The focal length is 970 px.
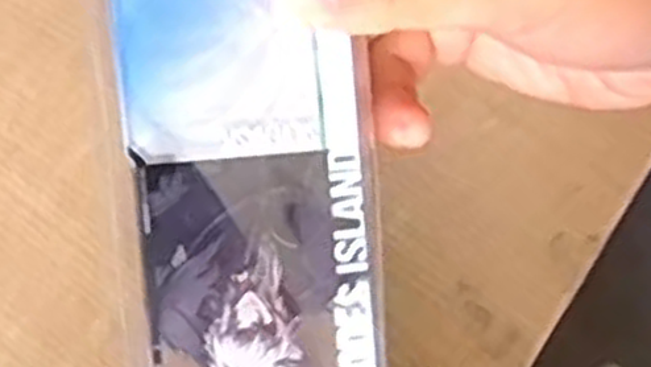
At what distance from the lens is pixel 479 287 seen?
1.383ft

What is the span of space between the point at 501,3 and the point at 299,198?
0.056m

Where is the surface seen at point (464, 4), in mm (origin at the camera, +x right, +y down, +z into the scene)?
(27, -35, 193)

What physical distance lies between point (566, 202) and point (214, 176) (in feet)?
0.909

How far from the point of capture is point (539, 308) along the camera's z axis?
0.421 meters

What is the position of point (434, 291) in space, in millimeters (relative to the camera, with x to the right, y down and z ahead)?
(46, 45, 415)

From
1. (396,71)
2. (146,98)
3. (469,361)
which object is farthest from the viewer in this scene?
(469,361)

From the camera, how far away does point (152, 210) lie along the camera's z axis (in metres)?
0.193

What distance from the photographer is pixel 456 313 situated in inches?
16.22

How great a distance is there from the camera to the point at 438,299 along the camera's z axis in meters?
0.413

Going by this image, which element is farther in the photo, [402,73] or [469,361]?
[469,361]

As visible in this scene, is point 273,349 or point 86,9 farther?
point 86,9

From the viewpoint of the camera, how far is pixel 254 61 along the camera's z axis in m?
0.200

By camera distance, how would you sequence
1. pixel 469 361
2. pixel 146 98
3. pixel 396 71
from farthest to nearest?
pixel 469 361 → pixel 396 71 → pixel 146 98

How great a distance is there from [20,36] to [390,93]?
0.267 metres

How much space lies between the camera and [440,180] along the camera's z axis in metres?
0.435

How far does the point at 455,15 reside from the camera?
0.194 meters

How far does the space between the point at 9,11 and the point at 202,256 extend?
0.288m

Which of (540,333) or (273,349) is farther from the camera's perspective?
(540,333)

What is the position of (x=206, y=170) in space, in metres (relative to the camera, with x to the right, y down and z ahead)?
(-0.025, -0.003, 0.197)

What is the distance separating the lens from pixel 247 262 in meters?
0.201

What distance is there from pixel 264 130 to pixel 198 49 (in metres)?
0.022

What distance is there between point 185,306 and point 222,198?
0.023 meters
